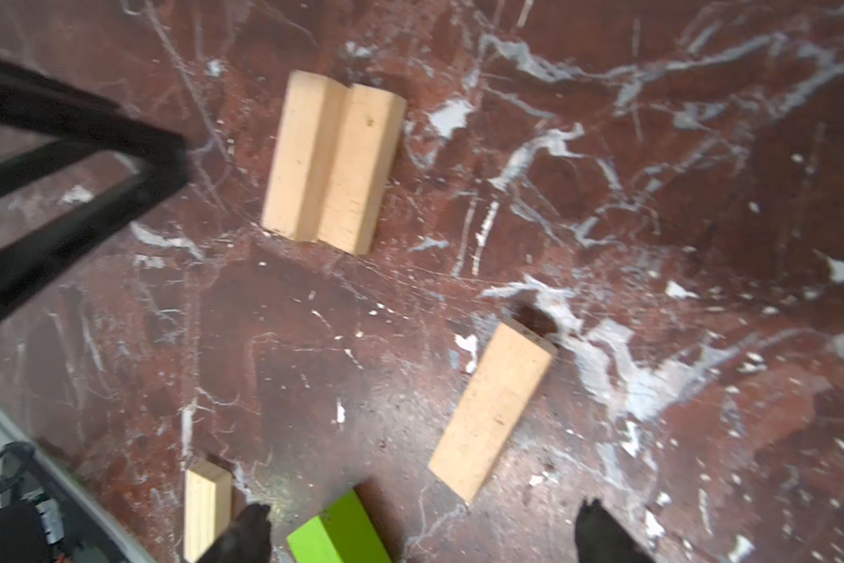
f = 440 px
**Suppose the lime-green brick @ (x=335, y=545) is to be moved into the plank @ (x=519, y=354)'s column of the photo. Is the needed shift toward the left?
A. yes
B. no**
B. no

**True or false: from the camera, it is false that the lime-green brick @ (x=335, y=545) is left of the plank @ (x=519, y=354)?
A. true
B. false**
B. false

